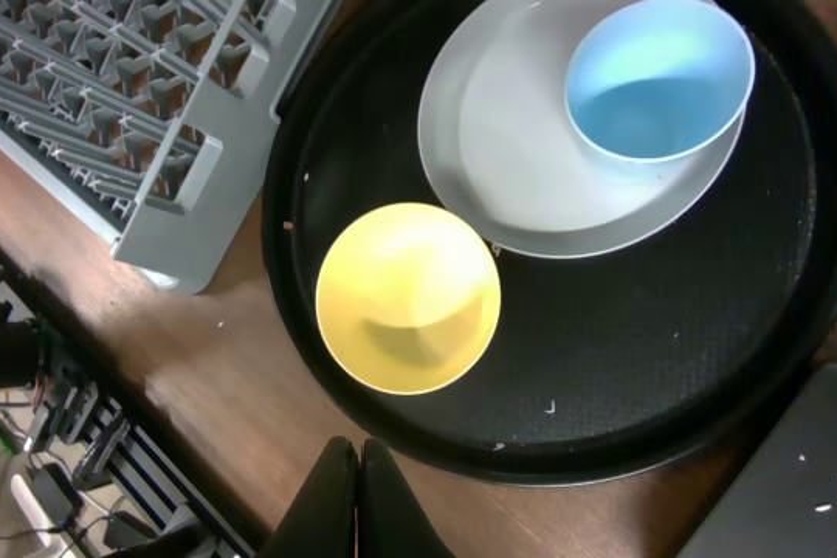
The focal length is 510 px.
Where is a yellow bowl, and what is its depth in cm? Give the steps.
Pixel: (408, 284)
Endpoints: (341, 365), (473, 233)
Size in the image = √((473 - 341)² + (365 - 233)²) = 187 px
True size ≈ 11.9 cm
Distance from the camera = focal length × true size / size in the image = 510 × 11.9 / 187 = 32.5 cm
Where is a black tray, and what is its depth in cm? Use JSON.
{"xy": [656, 334], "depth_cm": 30.1}
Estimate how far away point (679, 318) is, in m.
0.297
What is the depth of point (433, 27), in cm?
37.6
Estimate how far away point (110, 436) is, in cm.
43.3
